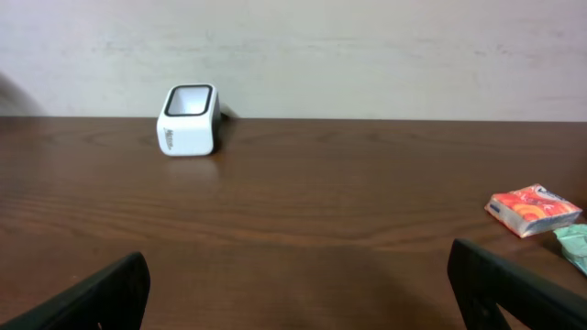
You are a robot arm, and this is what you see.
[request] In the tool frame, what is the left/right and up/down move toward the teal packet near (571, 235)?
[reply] 26 cm to the right, 11 cm down
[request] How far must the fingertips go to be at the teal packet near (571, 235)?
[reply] 32 cm
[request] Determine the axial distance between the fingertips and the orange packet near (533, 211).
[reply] 20 cm
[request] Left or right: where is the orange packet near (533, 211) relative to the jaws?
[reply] Right
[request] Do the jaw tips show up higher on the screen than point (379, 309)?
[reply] Yes
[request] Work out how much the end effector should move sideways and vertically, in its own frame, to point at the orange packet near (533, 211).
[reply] 26 cm to the right, 11 cm down
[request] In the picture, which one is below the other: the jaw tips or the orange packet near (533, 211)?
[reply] The jaw tips
